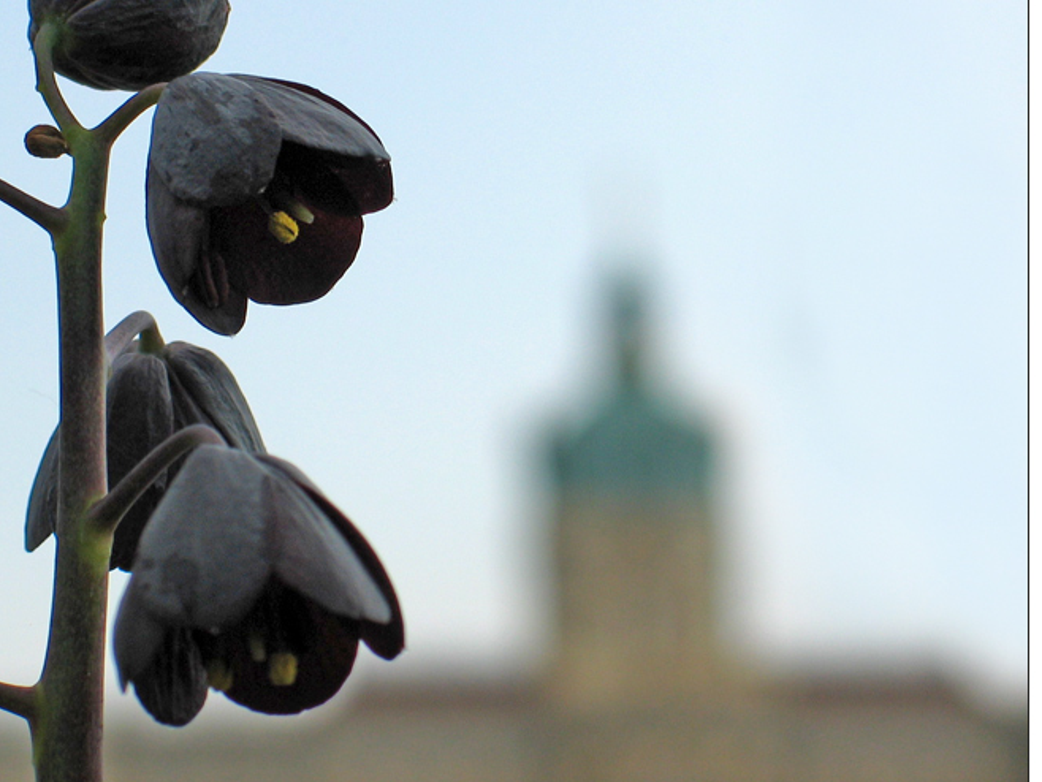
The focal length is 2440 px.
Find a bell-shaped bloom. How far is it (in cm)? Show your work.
Pixel: (249, 592)
Opposite edges: (113, 646), (369, 548)
Apparent size = √((369 − 113)² + (646 − 548)²) = 274 px
True size ≈ 2.1 cm
Distance from the camera = focal length × true size ÷ apparent size = 2440 × 2.1 ÷ 274 = 18.7 cm
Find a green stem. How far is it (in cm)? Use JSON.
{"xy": [75, 501], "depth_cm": 18.8}
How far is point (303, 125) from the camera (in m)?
0.188
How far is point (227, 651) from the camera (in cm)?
18.7
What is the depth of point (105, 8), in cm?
19.0
